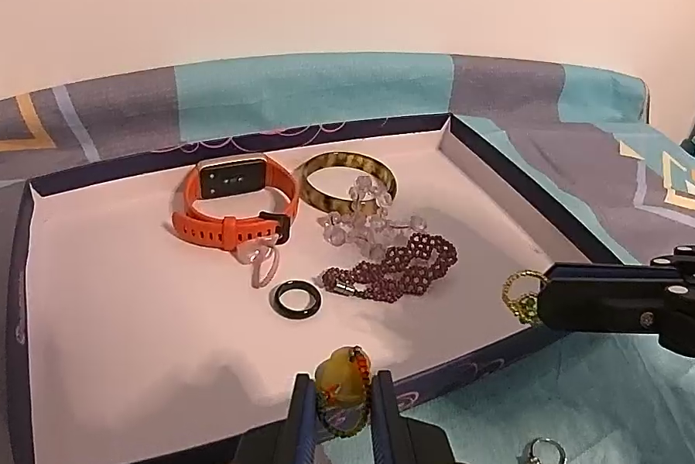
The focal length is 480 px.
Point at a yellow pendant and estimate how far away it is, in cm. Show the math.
Location: (341, 373)
Edge pixels: (340, 347), (348, 437)
Size in pixels = sqrt((348 - 340)**2 + (437 - 347)**2) = 90 px
True size ~ 2.5 cm
Distance = focal length * true size / size in pixels = 480 * 2.5 / 90 = 13.3 cm
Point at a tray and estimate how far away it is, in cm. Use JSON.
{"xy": [22, 310], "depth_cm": 17.6}
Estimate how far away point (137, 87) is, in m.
0.312
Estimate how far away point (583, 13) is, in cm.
45.3
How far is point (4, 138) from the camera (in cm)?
28.1
